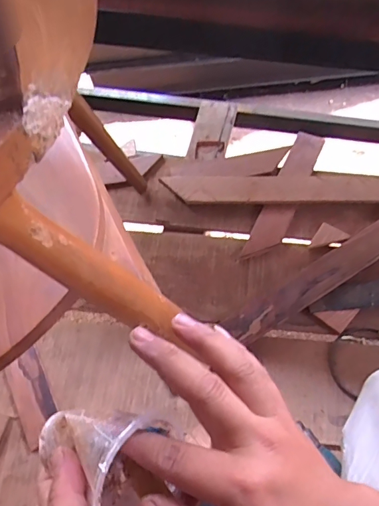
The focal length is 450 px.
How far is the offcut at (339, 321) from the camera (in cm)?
84.4
